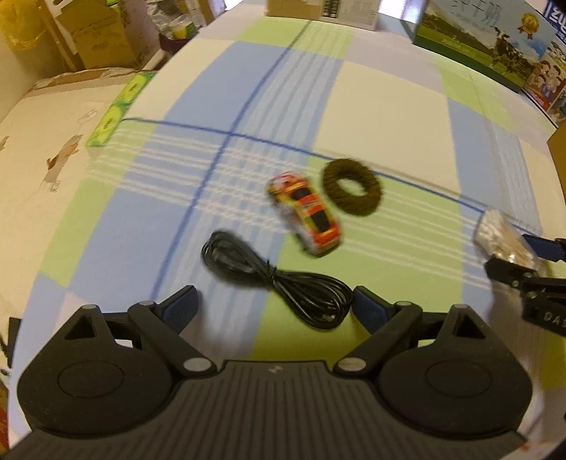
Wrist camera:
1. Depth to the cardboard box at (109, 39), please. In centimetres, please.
61.4cm.
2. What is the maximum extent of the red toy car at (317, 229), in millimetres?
63mm.
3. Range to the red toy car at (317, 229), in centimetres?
16.4cm.
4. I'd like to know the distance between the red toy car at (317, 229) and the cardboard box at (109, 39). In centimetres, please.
100.5cm.
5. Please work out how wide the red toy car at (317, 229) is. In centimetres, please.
2.5cm.
